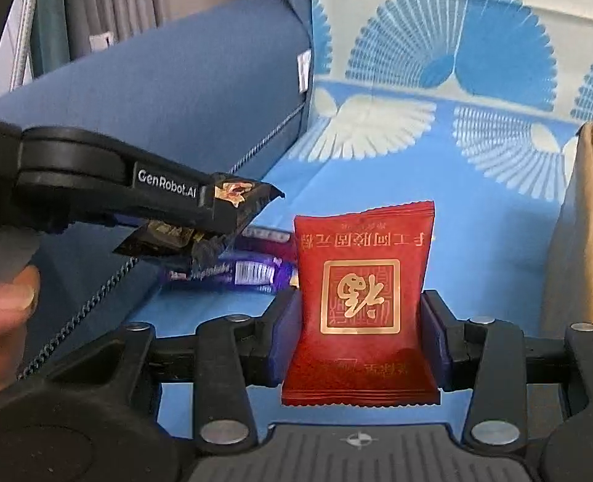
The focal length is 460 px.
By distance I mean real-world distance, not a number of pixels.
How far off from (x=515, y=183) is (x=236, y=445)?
0.481m

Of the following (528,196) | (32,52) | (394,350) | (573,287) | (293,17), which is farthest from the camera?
(32,52)

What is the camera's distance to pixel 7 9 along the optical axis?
12.0 centimetres

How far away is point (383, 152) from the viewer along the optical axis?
0.540 m

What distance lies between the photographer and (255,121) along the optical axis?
0.501m

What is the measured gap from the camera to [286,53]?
53.4cm

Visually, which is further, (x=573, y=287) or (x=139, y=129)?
(x=139, y=129)

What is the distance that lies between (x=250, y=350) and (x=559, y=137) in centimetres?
54.4

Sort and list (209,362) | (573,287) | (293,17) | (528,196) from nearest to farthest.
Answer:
(209,362)
(573,287)
(528,196)
(293,17)

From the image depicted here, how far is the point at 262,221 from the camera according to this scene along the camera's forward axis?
463 millimetres

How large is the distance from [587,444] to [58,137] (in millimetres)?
154

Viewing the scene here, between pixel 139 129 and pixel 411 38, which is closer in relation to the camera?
pixel 139 129

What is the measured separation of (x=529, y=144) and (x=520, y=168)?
5.4 cm

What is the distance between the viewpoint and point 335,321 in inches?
5.56

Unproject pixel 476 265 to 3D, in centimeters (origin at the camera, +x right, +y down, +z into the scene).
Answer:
(15.4, 2.3, 37.7)

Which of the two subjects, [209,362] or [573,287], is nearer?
[209,362]

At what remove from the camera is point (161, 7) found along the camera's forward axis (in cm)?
91.7

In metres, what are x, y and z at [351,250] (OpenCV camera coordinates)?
(0.018, 0.003, 0.153)

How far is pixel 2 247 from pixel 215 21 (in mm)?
449

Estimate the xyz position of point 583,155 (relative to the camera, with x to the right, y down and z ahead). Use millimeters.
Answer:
(189, -54, 259)

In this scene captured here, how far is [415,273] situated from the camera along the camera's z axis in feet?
0.472

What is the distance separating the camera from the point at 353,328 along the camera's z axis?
139 millimetres
